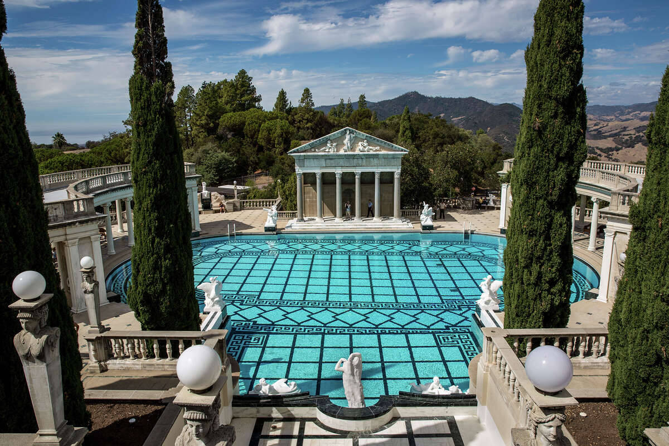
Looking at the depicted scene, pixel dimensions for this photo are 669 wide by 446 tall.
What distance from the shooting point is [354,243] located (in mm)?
25500

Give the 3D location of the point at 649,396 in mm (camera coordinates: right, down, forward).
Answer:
(4516, 2488, 6133)

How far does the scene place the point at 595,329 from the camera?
326 inches

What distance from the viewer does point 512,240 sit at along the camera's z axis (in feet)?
30.3

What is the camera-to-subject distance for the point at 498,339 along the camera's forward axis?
690 cm

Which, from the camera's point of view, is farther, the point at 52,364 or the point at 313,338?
the point at 313,338

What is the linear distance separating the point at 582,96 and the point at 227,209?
29.1 metres

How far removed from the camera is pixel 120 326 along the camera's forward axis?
1339 cm

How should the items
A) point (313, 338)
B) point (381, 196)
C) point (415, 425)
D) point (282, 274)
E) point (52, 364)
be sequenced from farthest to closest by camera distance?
point (381, 196), point (282, 274), point (313, 338), point (415, 425), point (52, 364)

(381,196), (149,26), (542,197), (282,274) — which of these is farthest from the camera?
(381,196)

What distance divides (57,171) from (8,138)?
113 feet

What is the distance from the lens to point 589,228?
88.1 feet

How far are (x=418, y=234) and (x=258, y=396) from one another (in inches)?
822

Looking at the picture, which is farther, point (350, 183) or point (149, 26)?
point (350, 183)

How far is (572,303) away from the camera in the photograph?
15.7m

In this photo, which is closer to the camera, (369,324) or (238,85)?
(369,324)

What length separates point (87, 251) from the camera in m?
14.7

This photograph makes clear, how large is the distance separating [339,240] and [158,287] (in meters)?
17.7

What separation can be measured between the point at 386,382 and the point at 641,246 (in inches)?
266

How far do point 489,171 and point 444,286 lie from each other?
1333 inches

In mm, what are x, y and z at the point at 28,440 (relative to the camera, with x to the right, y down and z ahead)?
(-3362, 2388, 4707)

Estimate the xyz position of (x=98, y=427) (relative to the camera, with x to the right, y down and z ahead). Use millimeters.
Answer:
(-3626, 3154, 6590)

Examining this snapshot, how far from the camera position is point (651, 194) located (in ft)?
20.2
